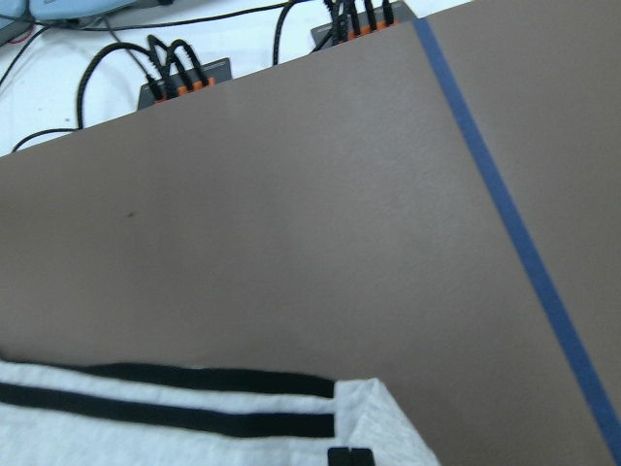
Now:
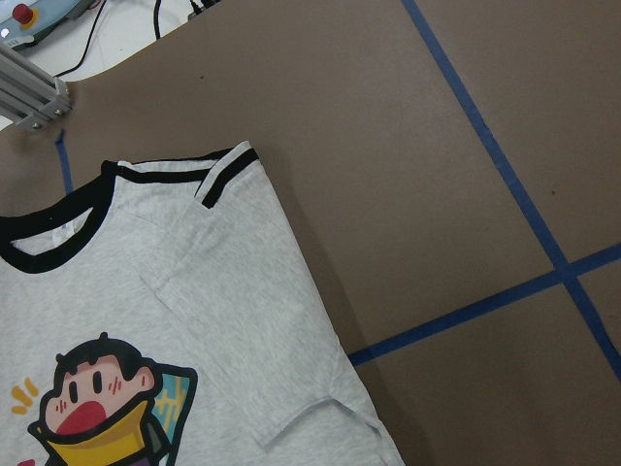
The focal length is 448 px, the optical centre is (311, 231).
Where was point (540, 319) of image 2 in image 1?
out of view
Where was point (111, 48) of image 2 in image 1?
[27, 103]
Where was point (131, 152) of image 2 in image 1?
out of view
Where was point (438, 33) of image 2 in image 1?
[534, 239]
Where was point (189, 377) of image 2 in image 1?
out of view
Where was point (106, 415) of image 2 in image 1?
out of view
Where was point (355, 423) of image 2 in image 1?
out of view
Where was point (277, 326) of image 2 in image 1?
out of view
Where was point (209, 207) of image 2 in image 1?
out of view
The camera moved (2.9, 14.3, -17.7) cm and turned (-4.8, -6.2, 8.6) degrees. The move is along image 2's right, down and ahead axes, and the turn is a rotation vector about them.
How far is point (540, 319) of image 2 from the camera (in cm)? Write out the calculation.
In image 1: out of view, so can't triangulate
Depth ≈ 32.0 cm
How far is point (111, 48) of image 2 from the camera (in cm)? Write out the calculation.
In image 1: (27, 103)
Lens distortion: small
Corrected for the turn = (27, 103) rotated by (4.8, 6.2, -8.6) degrees = (68, 110)
Shift in y = 110 - 48 = 62 px
Pixels from centre = 110 - 231 = -121 px
Depth = (focal length * move down - pixels from centre * move ahead) / shift = (448 * 14.3 - (-121) * (-17.7)) / 62 = (6406.4 - 2141.7) / 62 = 4264.7 / 62 = 68.8 cm
